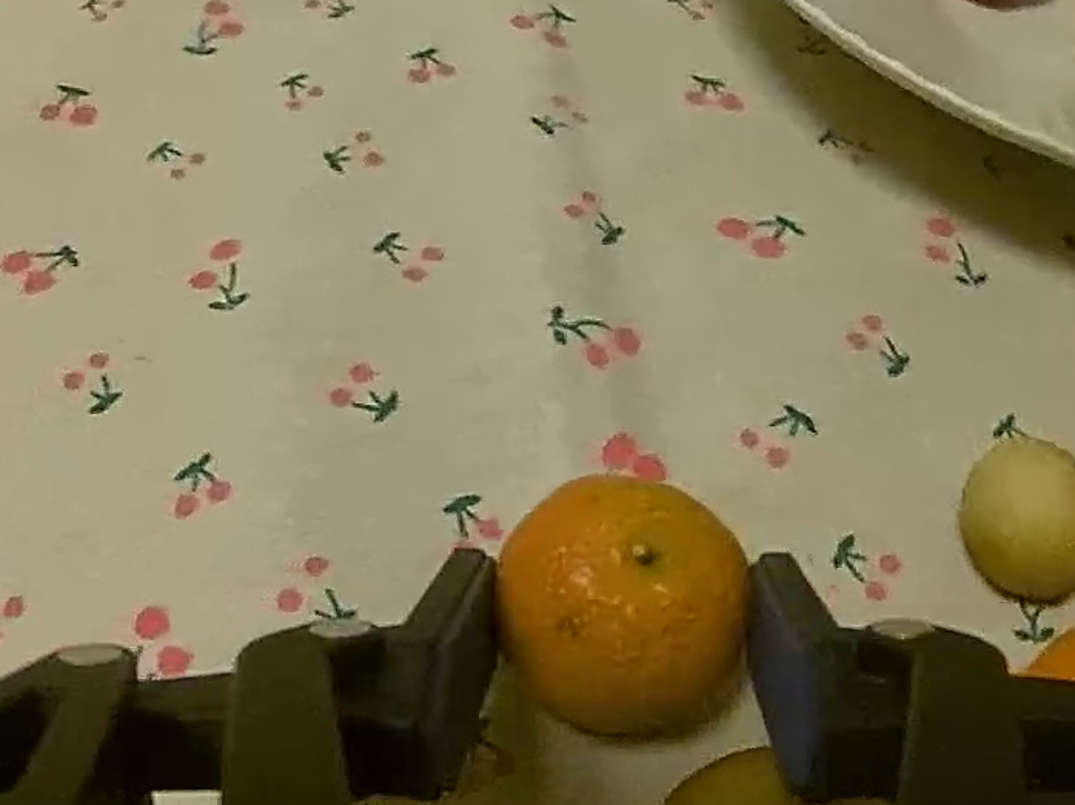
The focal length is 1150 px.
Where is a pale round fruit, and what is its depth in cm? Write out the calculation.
Pixel: (1028, 513)
Endpoints: (1011, 595), (1049, 442)
Size in the image = sqrt((1049 - 1011)^2 + (595 - 442)^2) = 158 px
True size ≈ 2.7 cm
Depth = focal length * true size / size in the image = 1150 * 2.7 / 158 = 19.7 cm
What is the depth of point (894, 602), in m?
0.187
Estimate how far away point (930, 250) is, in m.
0.238
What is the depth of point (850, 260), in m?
0.233
